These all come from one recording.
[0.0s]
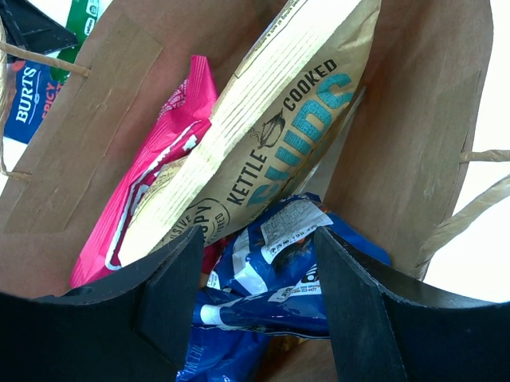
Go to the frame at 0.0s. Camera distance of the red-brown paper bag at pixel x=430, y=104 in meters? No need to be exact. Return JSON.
{"answer_m": 0.19}
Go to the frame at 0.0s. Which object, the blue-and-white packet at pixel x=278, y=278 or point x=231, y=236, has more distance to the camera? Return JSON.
{"answer": "point x=231, y=236"}
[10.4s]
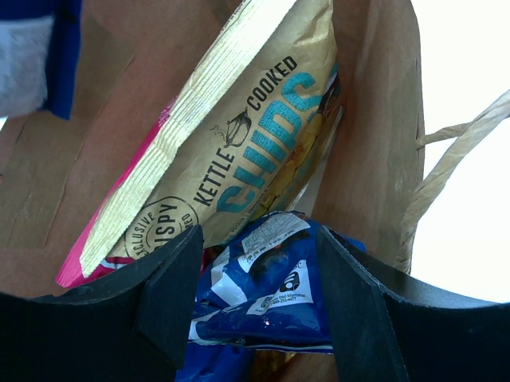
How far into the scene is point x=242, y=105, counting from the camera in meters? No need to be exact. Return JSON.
{"answer_m": 0.17}
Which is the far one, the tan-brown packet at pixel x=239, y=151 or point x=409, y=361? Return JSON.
{"answer": "tan-brown packet at pixel x=239, y=151"}
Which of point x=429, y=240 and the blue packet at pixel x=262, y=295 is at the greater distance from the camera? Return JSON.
{"answer": "point x=429, y=240"}
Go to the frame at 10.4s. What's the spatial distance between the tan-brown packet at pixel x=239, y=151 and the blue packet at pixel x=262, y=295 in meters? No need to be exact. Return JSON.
{"answer_m": 0.08}
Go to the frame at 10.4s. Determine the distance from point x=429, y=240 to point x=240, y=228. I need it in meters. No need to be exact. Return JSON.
{"answer_m": 0.26}
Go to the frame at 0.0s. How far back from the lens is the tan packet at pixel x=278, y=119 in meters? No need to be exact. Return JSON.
{"answer_m": 0.18}
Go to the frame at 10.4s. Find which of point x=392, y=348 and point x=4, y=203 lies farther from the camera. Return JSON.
{"answer": "point x=4, y=203"}
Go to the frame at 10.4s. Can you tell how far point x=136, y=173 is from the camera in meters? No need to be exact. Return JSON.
{"answer_m": 0.16}
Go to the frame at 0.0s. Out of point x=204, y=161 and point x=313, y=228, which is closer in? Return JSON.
{"answer": "point x=204, y=161"}
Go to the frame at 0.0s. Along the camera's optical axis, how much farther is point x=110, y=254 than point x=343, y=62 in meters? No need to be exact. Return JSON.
{"answer_m": 0.04}
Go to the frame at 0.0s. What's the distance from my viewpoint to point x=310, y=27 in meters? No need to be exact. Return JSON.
{"answer_m": 0.15}
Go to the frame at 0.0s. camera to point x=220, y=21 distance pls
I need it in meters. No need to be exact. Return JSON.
{"answer_m": 0.23}
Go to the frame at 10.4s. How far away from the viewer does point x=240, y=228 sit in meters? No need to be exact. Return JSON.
{"answer_m": 0.23}
